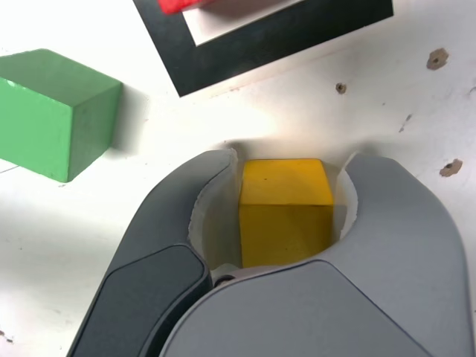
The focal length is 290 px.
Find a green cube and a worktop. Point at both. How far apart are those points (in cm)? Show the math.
Green cube: pixel (56, 111), depth ~ 11.1 cm
Worktop: pixel (387, 97), depth ~ 12.9 cm
Gap across the image ~ 13.7 cm
Depth gap = 12.9 - 11.1 = 1.8 cm
Distance = sqrt(gap across the image**2 + depth gap**2) = sqrt(13.7**2 + 1.8**2) = 13.8 cm
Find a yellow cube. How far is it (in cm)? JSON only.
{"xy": [284, 210], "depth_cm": 11.9}
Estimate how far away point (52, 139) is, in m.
0.12
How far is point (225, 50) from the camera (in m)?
0.13
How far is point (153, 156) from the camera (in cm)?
16.3
